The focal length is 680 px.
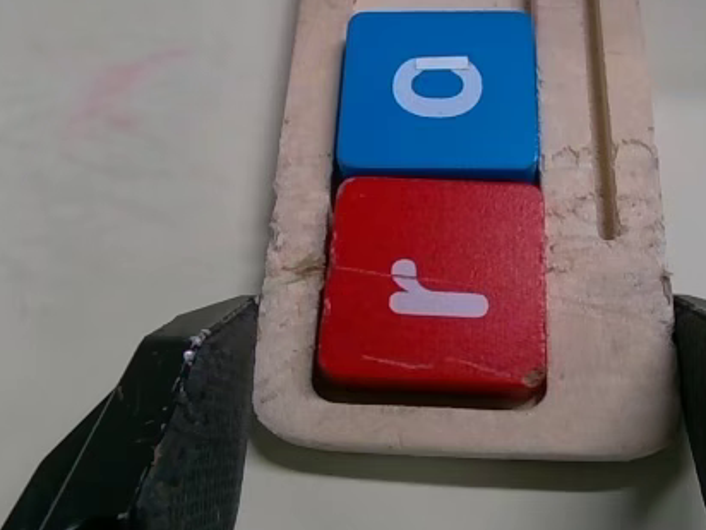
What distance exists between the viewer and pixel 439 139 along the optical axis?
0.362 ft

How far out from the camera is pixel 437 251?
0.105 m

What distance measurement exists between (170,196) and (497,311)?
0.069 m

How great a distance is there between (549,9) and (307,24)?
0.156ft

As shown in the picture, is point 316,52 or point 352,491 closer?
point 352,491

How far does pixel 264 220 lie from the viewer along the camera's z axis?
12.8cm

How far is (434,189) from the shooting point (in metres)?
0.109

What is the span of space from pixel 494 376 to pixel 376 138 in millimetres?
43

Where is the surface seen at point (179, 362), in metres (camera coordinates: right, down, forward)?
(-0.018, 0.011, 0.074)

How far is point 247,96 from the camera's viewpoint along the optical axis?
0.141 meters

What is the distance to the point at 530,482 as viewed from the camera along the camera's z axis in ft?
0.334

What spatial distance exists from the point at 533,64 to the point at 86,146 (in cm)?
8.9

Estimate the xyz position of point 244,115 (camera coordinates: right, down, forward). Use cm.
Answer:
(-2.2, -3.0, 13.9)

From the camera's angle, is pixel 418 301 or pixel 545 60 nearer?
pixel 418 301

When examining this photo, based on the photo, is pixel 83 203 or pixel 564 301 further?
pixel 83 203

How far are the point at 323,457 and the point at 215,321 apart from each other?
0.109 feet

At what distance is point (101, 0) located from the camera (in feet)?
0.502

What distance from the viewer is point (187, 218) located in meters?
0.131

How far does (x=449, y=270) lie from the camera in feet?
0.338

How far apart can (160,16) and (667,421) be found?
13.0cm

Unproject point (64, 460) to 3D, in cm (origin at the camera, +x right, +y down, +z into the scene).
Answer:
(-2.7, 1.9, 6.6)
